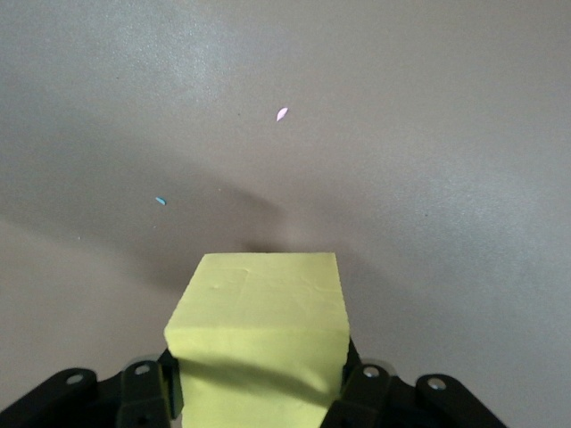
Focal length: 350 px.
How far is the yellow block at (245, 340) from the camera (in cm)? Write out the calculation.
Real size ≈ 6.2 cm
Edges: (167, 340), (348, 340)
Size in the image = 348 - 167 = 181 px
Depth = focal length * real size / size in the image = 350 * 6.2 / 181 = 12.0 cm
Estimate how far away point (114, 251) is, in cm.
22.5
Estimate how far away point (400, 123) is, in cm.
20.5
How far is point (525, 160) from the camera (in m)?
0.212
